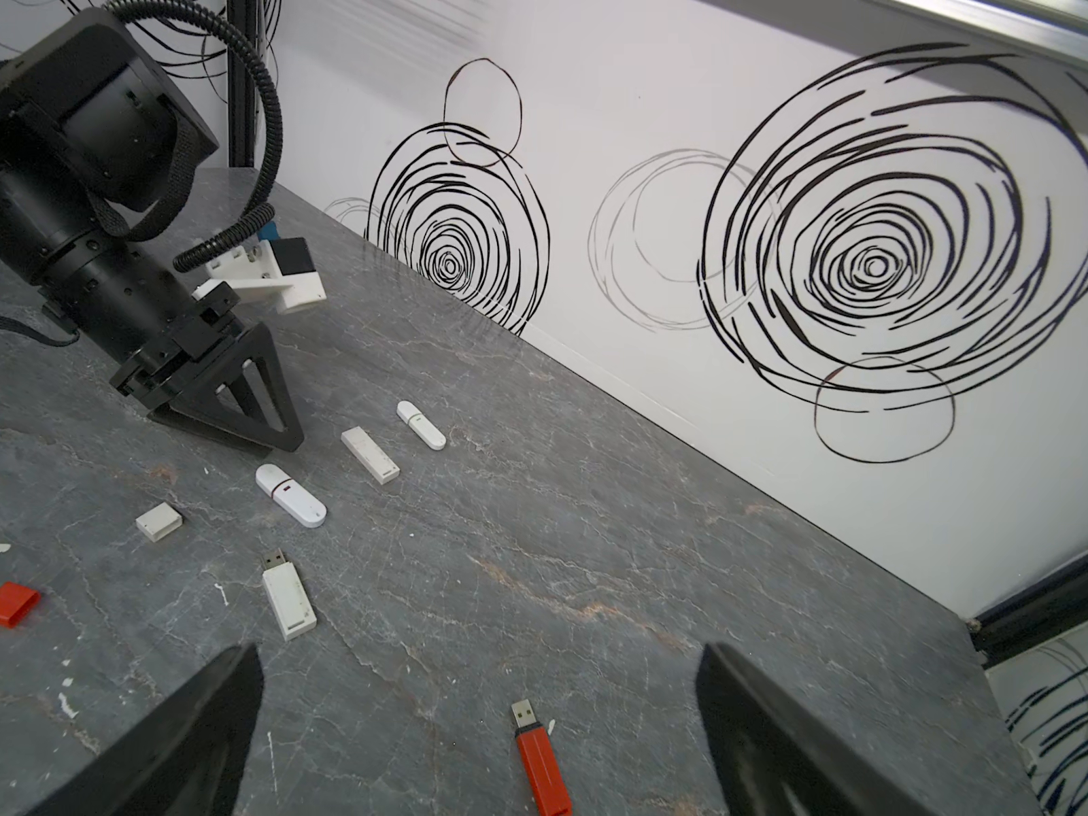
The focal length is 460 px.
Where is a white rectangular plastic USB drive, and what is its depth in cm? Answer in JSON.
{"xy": [287, 596], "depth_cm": 26.9}
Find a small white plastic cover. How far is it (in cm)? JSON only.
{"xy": [159, 521], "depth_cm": 27.7}
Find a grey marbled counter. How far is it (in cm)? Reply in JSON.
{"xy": [547, 536], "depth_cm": 37.9}
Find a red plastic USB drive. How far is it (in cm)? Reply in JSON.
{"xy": [539, 759], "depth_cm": 24.7}
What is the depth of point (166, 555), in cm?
27.1
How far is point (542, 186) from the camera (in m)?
0.596
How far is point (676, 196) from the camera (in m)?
0.526
